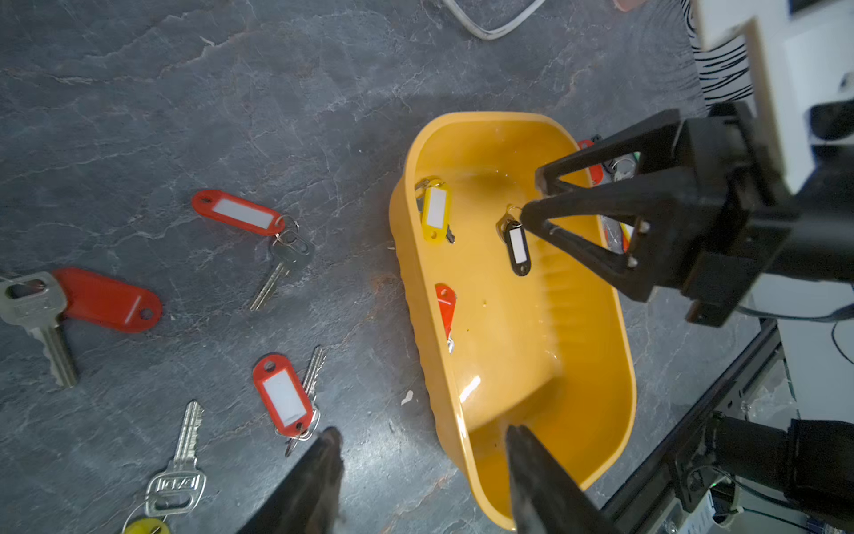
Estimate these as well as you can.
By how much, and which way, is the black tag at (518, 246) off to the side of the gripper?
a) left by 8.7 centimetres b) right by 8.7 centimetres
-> b
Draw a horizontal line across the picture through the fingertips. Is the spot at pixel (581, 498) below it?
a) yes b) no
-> a
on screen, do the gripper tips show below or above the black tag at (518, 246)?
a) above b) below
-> b
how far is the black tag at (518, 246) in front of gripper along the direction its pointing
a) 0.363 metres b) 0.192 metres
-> b
